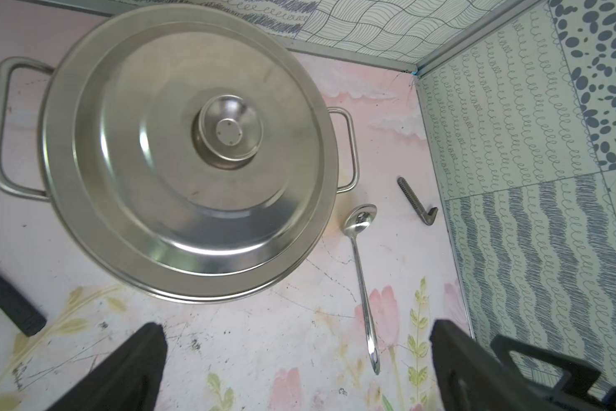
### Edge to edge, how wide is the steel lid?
26.5 centimeters.

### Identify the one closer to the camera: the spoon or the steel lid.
The steel lid.

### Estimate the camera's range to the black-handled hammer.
29.1 centimeters.

